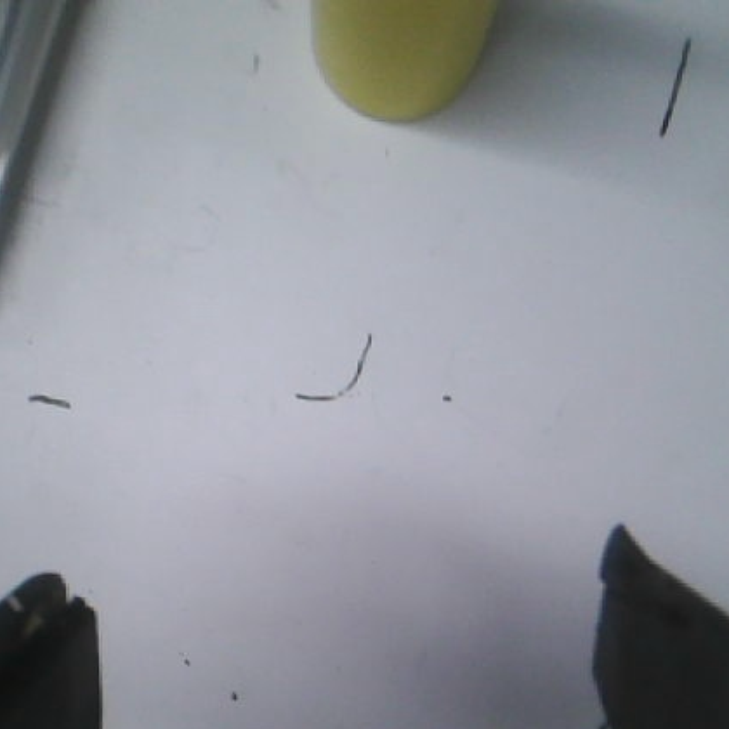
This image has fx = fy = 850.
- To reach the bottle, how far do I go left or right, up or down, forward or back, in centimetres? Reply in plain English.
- Relative to the jaws and in their own frame, the bottle is 1.9 cm to the right, 7.5 cm up and 19.8 cm forward.
